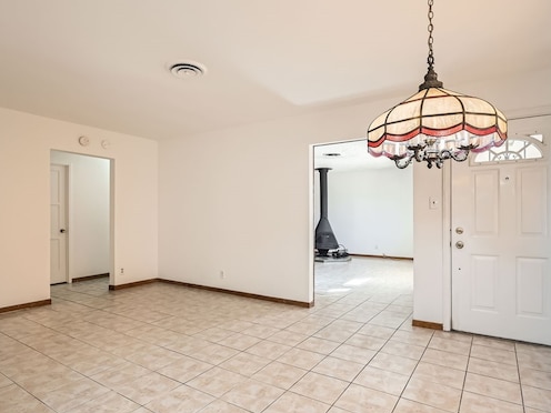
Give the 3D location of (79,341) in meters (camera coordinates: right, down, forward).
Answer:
(-1.87, 1.29, 3.09)

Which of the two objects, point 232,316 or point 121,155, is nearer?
point 232,316

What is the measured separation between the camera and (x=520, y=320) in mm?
3042

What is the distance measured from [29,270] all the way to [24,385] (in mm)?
2403

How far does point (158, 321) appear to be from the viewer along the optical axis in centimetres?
367

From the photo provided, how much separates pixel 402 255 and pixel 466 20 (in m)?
6.94

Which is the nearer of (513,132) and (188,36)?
(188,36)

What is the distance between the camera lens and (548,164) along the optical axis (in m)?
2.94

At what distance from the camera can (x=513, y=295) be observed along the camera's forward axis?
307 centimetres

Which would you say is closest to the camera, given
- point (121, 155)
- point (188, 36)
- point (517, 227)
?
point (188, 36)

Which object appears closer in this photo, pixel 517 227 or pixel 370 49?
pixel 370 49

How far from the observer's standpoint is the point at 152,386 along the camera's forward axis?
7.49 ft

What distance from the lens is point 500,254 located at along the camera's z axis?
3130mm

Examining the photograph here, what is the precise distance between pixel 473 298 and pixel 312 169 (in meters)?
2.33

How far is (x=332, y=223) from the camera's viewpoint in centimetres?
950

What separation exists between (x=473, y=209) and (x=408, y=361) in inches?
65.1

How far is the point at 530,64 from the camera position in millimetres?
2853

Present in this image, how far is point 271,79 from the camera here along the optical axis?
3.15 meters

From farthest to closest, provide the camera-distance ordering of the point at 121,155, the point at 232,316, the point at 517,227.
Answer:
the point at 121,155
the point at 232,316
the point at 517,227

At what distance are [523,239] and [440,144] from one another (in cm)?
196

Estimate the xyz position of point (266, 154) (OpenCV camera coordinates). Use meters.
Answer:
(-0.13, -0.73, 4.61)

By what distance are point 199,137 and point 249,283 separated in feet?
8.12

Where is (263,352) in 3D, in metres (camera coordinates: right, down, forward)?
(-0.10, 1.29, 2.85)
